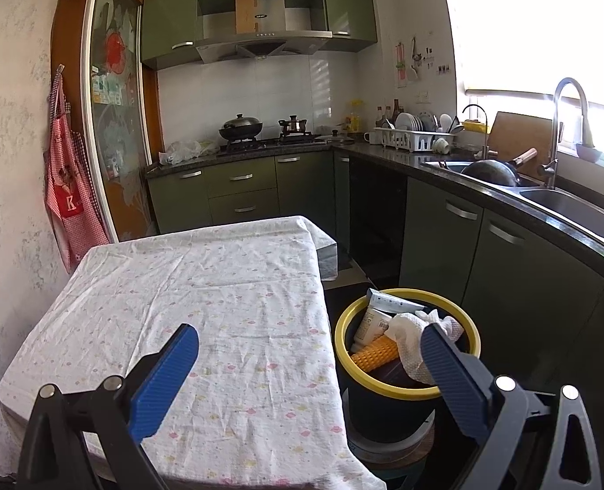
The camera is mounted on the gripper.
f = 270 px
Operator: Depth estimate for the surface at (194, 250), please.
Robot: 0.584 m
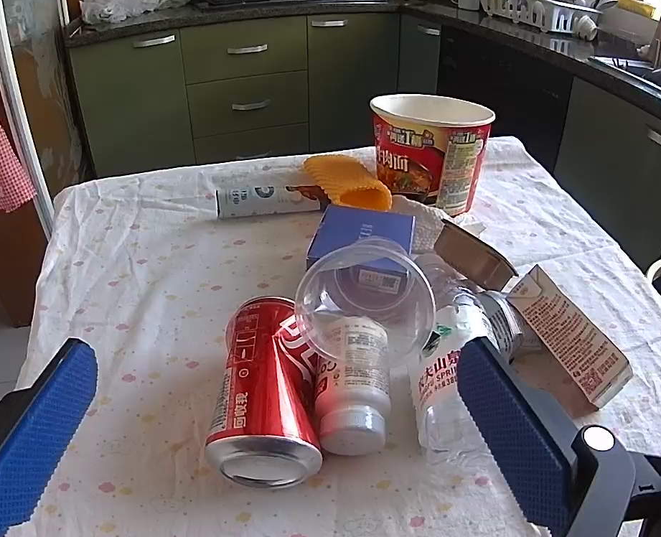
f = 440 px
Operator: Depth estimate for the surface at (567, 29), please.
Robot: 1.163 m
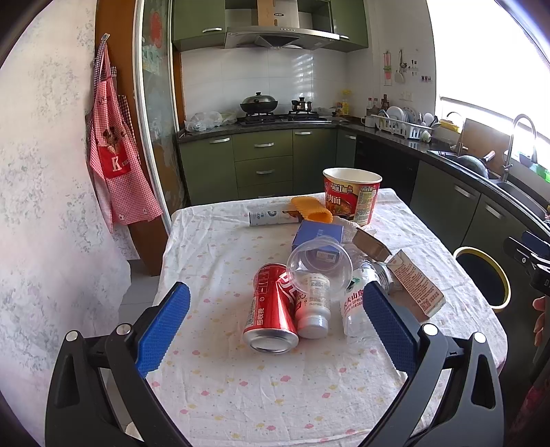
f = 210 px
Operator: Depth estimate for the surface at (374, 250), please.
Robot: 0.314 m
